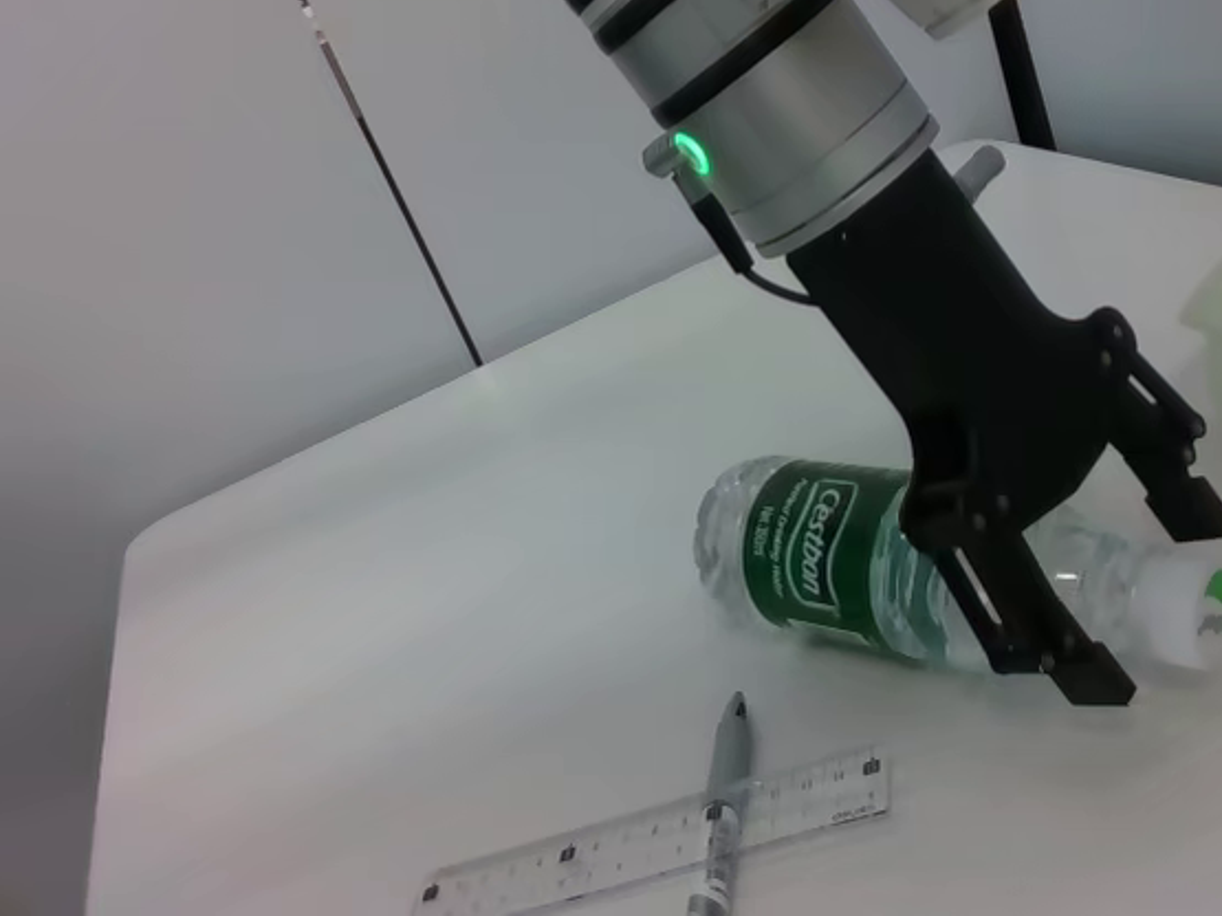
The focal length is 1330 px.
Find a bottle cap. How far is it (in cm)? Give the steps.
Pixel: (1185, 595)
Endpoints: (1184, 558), (1184, 668)
Size in pixels = 668 - 558 = 110 px
Real size ≈ 2.9 cm
Depth = focal length × real size / size in pixels = 1330 × 2.9 / 110 = 35.1 cm
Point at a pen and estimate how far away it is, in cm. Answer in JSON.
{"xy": [727, 811], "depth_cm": 39.1}
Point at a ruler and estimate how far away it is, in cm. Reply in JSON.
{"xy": [652, 844], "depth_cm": 40.1}
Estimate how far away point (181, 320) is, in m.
0.77
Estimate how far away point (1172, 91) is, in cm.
75.1
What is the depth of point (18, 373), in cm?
74.0
